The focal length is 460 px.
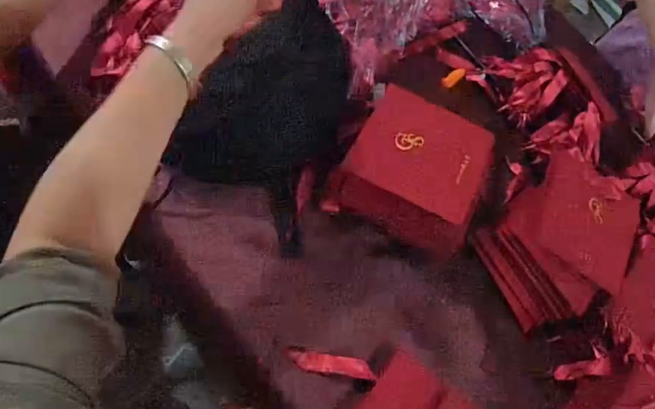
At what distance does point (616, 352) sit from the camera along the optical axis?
0.473 meters

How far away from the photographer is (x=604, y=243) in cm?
52.0

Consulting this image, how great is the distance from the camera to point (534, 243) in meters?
0.520

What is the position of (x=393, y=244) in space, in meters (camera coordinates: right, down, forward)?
(0.074, 0.044, 0.507)

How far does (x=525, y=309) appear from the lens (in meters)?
0.500

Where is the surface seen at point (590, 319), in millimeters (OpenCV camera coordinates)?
(340, 129, 497)

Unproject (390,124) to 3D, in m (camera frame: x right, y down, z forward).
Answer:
(0.072, -0.090, 0.508)

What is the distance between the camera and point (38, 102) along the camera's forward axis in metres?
0.548

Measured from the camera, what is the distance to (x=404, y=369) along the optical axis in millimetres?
455

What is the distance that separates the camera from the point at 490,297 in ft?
1.676

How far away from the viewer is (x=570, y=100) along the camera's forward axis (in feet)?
2.026

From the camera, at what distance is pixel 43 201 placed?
0.881 feet
